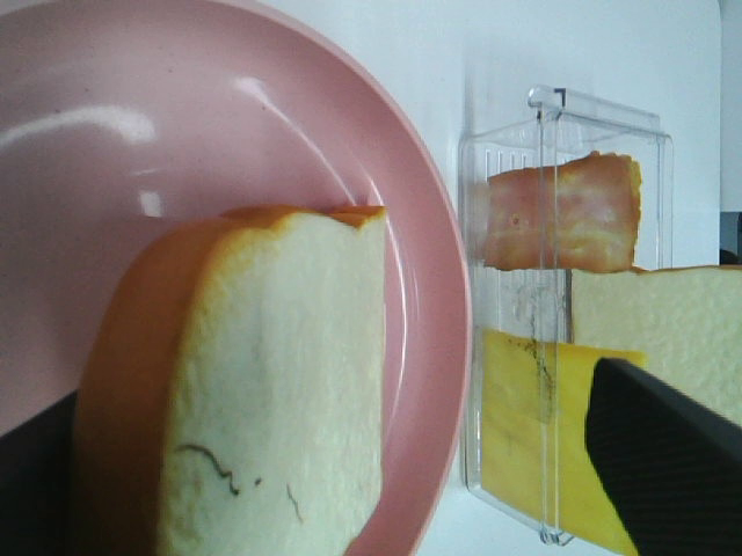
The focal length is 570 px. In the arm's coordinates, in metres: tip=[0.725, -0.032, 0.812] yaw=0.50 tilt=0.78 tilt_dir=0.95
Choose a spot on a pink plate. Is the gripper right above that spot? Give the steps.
Pink plate: at (153, 115)
Where the gripper would land: (201, 343)
Offset right in the image ≈ -0.016 m
Offset up in the image ≈ 0.065 m
Image right, in the arm's axes = (cos(yaw), sin(yaw)) = (cos(0.50), sin(0.50)) = (0.878, 0.479)
Image up, in the arm's axes = (-sin(yaw), cos(yaw)) = (-0.479, 0.878)
Move = offset right · image right + offset up · image up = -0.016 · (0.878, 0.479) + 0.065 · (-0.479, 0.878) = (-0.045, 0.049) m
Target = tip + move = (0.725, -0.032) + (-0.045, 0.049) = (0.680, 0.017) m
Distance to move = √((-0.045)² + 0.049²) = 0.067 m
Lined up (within 0.02 m)? 0.067 ≥ 0.02, so no
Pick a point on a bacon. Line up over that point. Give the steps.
Bacon: at (591, 231)
Where the gripper would land: (201, 343)
Offset right in the image ≈ 0.128 m
Offset up in the image ≈ 0.036 m
Image right, in the arm's axes = (cos(yaw), sin(yaw)) = (cos(0.50), sin(0.50)) = (0.878, 0.479)
Image up, in the arm's axes = (-sin(yaw), cos(yaw)) = (-0.479, 0.878)
Move = offset right · image right + offset up · image up = 0.128 · (0.878, 0.479) + 0.036 · (-0.479, 0.878) = (0.095, 0.093) m
Target = tip + move = (0.725, -0.032) + (0.095, 0.093) = (0.820, 0.061) m
Distance to move = √(0.095² + 0.093²) = 0.133 m
Lined up already (within 0.02 m)? 0.133 ≥ 0.02, so no
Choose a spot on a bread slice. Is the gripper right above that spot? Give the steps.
Bread slice: at (678, 315)
Where the gripper would land: (201, 343)
Offset right in the image ≈ 0.242 m
Offset up in the image ≈ -0.008 m (measured parallel to the ground, though from here the point appears above the landing spot)
Image right, in the arm's axes = (cos(yaw), sin(yaw)) = (cos(0.50), sin(0.50)) = (0.878, 0.479)
Image up, in the arm's axes = (-sin(yaw), cos(yaw)) = (-0.479, 0.878)
Move = offset right · image right + offset up · image up = 0.242 · (0.878, 0.479) + (-0.008) · (-0.479, 0.878) = (0.216, 0.109) m
Target = tip + move = (0.725, -0.032) + (0.216, 0.109) = (0.941, 0.077) m
Distance to move = √(0.216² + 0.109²) = 0.242 m
Lined up (within 0.02 m)? 0.242 ≥ 0.02, so no
